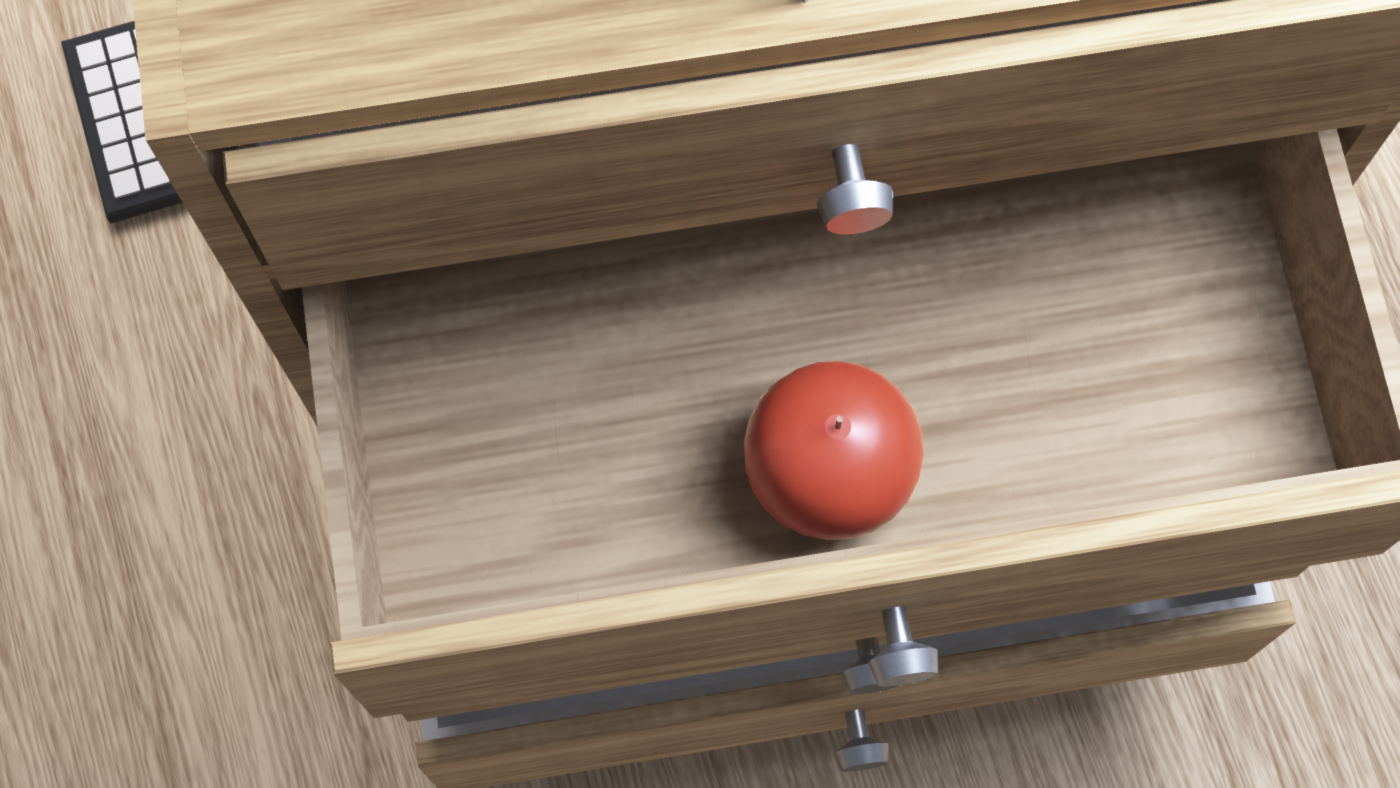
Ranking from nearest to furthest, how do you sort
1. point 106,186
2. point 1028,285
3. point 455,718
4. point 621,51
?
point 621,51
point 1028,285
point 455,718
point 106,186

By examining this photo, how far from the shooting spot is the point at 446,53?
711mm

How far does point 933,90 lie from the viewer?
2.418ft

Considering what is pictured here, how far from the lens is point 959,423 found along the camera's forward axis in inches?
36.20

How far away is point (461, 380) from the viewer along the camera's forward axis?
92.6cm

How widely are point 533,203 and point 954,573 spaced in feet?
0.68

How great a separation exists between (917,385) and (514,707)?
0.32 metres

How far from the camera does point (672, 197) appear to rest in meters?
0.79

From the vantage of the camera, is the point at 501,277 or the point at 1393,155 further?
the point at 1393,155

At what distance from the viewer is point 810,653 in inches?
39.54

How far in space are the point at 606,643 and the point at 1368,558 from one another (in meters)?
0.65

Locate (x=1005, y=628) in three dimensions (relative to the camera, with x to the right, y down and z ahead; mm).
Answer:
(163, 125, 1136)

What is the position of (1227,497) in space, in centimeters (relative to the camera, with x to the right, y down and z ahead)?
(20.4, 4.0, 82.4)

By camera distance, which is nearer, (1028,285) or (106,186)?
(1028,285)

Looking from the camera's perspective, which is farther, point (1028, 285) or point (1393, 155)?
point (1393, 155)

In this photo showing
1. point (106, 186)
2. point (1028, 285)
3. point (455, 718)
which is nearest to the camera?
point (1028, 285)

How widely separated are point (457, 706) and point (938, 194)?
0.32 metres

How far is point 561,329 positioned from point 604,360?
0.078 ft

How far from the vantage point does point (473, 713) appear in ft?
3.69

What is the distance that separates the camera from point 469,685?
84.9 centimetres

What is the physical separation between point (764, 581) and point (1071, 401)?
198mm

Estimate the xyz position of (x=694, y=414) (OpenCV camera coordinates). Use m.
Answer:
(-0.002, 0.009, 0.921)

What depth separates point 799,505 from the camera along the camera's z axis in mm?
855
